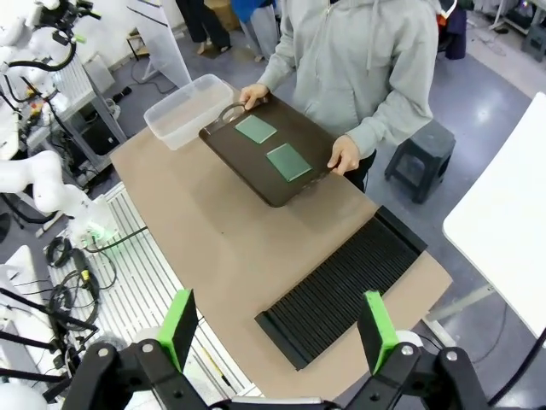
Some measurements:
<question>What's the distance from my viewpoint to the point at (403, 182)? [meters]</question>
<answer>1.90 m</answer>
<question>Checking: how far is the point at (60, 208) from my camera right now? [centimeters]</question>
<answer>88 cm</answer>
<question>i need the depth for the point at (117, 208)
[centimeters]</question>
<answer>117 cm</answer>
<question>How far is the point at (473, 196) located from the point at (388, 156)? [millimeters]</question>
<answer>1221 mm</answer>
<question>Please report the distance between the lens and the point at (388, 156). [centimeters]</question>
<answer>203 cm</answer>
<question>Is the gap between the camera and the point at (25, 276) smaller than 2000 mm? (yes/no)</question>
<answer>Yes</answer>
